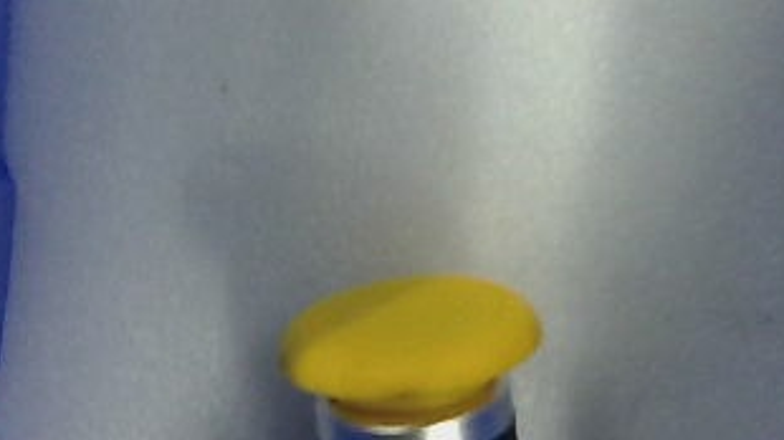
- I'm about to grab the yellow button @ x=398, y=347. How wide is it? Report lengths in inches.
- Approximately 1.5 inches.
